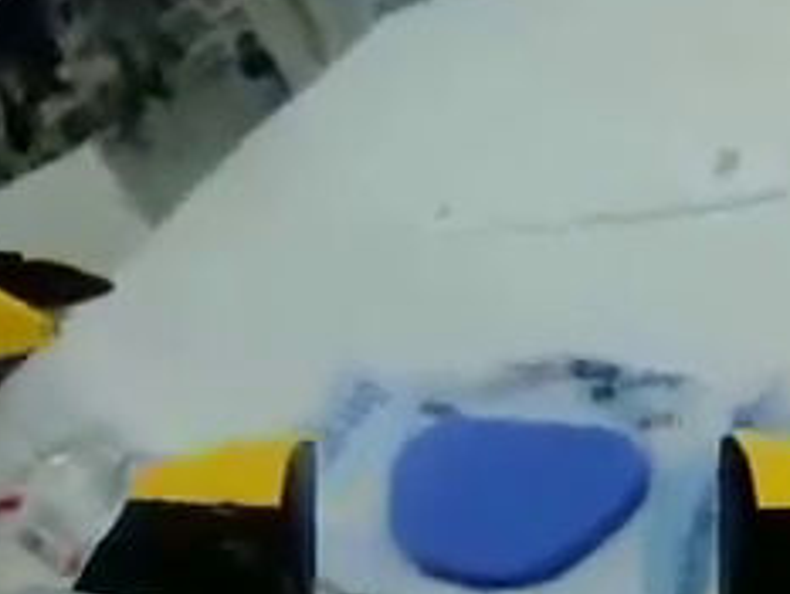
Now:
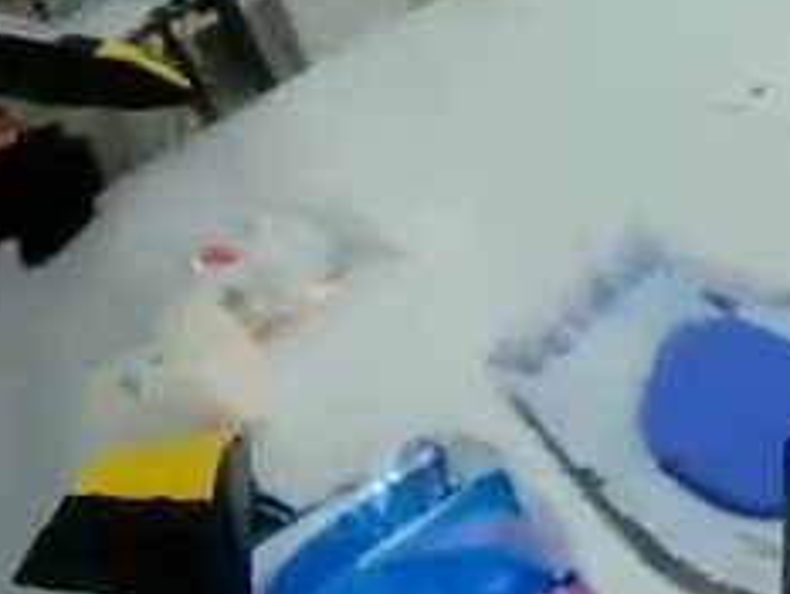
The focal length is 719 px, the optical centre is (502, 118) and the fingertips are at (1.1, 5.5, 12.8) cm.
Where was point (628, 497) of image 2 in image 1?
out of view
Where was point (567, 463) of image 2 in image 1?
out of view
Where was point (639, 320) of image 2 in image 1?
[368, 452]
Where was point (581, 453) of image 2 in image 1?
[351, 582]
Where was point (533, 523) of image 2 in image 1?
out of view
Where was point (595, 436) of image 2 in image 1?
[357, 564]
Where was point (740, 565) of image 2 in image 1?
out of view
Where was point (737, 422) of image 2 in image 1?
[486, 506]
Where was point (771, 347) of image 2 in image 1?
[496, 431]
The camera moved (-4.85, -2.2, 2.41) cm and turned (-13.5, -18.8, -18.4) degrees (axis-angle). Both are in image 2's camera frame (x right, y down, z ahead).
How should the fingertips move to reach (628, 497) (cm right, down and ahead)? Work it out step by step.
In image 1: out of view, so can't triangulate
Depth ≈ 22.1 cm
Right of the camera ≈ 4.4 cm
Down from the camera ≈ 13.1 cm
Offset = (right, down, depth) - fingertips = (4.4, 13.1, 22.1) - (1.1, 5.5, 12.8) = (3.3, 7.6, 9.3) cm
Between the fingers? no
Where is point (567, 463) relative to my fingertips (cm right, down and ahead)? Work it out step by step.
In image 1: out of view, so can't triangulate
Depth ≈ 25.6 cm
Right of the camera ≈ 2.5 cm
Down from the camera ≈ 13.4 cm
Offset = (right, down, depth) - fingertips = (2.5, 13.4, 25.6) - (1.1, 5.5, 12.8) = (1.4, 7.9, 12.8) cm
Between the fingers? no
